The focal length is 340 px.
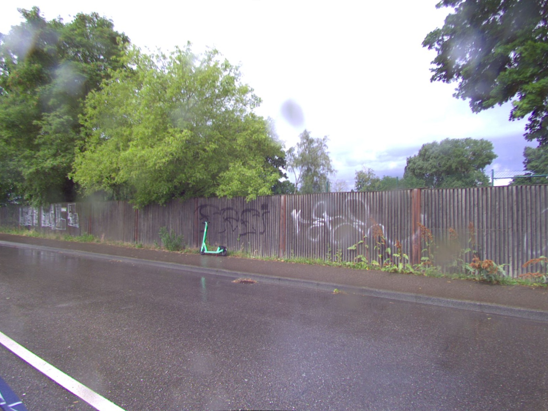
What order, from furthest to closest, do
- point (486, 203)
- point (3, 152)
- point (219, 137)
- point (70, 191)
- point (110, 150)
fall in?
point (70, 191) > point (3, 152) > point (110, 150) > point (219, 137) > point (486, 203)

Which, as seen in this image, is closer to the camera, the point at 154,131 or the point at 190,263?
the point at 154,131

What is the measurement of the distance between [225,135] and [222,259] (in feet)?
15.1

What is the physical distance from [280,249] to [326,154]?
68.9m

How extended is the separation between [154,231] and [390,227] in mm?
9841

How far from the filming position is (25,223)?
76.6 ft

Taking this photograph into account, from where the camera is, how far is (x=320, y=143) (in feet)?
257

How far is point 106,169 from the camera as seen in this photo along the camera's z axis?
1216 centimetres

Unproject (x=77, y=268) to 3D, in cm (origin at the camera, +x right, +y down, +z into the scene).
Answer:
(-1069, 333, 1813)

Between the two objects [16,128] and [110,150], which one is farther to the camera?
[16,128]

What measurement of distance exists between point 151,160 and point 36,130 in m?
10.7

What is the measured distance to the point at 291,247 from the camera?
35.2 ft

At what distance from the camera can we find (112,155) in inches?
518

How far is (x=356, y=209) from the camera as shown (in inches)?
379

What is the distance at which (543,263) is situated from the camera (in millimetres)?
7226

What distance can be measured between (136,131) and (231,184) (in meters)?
4.37

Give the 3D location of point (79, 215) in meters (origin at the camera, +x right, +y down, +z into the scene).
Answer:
(-10.61, 0.51, 18.17)

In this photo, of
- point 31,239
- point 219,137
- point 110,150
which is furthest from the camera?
point 31,239

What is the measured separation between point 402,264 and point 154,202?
10364 mm

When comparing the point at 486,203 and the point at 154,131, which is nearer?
the point at 486,203

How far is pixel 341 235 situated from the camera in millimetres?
9837

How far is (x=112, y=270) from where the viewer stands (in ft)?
53.5

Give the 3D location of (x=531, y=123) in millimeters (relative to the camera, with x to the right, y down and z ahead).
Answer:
(10730, -3347, 14774)
